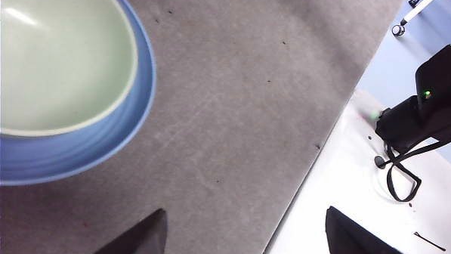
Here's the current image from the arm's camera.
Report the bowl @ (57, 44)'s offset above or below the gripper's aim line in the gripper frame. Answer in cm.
up: 4.2
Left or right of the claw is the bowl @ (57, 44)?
left
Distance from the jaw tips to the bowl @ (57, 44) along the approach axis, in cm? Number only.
18.0
